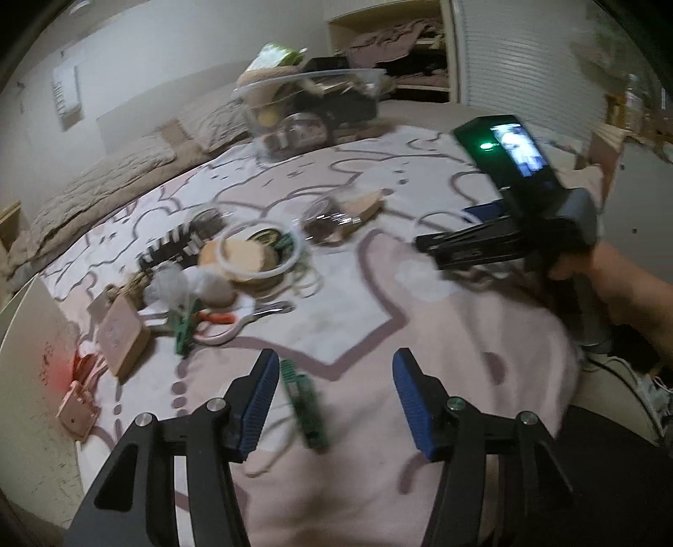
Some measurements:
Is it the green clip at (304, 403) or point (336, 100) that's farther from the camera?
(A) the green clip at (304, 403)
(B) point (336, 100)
B
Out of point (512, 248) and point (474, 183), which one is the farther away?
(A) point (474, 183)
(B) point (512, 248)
A
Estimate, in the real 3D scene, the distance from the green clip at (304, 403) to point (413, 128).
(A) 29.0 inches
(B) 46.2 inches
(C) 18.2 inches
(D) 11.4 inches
A
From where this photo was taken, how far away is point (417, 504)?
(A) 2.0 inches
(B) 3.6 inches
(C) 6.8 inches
B
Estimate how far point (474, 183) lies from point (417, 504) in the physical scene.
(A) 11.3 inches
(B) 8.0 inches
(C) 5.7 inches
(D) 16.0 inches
D
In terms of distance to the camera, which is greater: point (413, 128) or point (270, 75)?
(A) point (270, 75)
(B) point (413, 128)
B
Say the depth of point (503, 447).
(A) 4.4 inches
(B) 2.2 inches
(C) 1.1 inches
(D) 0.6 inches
B
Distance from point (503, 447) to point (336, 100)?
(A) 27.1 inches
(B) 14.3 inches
A
